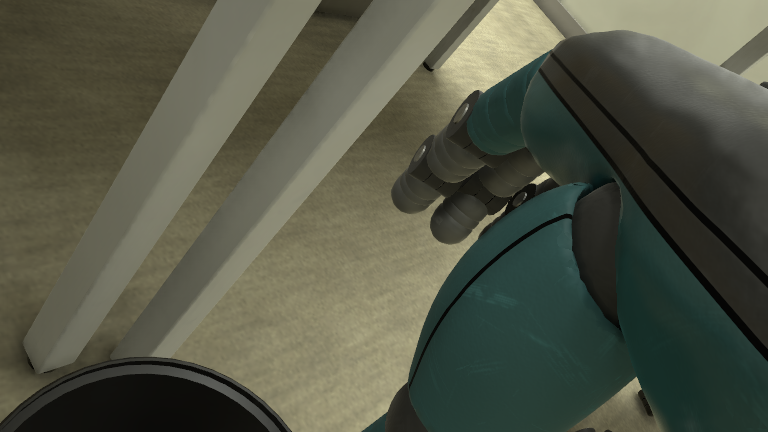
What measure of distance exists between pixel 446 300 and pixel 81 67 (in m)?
1.024

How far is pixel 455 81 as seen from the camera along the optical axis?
5.978 feet

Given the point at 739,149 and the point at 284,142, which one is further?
the point at 284,142

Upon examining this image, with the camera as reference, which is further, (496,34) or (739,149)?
(496,34)

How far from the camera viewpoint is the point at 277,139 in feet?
1.686

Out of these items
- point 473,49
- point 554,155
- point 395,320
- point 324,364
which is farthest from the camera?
point 473,49

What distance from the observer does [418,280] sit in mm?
1164

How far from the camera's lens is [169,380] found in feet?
1.555

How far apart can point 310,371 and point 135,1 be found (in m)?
0.732

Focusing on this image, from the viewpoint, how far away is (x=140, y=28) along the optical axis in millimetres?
1126

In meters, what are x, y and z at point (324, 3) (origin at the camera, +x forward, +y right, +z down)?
(1.552, -0.140, -0.500)

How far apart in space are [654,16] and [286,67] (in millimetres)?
1899

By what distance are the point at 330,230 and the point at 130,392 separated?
645 millimetres

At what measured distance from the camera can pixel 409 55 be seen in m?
0.448

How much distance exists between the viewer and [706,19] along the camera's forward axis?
2532mm

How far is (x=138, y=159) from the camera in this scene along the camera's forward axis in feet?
1.639

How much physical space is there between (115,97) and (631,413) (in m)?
1.115

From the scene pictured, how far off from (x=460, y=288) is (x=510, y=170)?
0.346 ft

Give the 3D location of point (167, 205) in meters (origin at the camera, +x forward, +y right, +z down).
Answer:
(0.525, -0.172, -0.008)

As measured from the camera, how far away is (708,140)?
0.075 meters

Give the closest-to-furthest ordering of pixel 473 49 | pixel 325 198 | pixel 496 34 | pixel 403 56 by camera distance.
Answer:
1. pixel 403 56
2. pixel 325 198
3. pixel 473 49
4. pixel 496 34

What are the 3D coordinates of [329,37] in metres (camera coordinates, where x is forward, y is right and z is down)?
(1.528, -0.126, -0.414)

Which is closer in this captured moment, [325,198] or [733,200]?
[733,200]
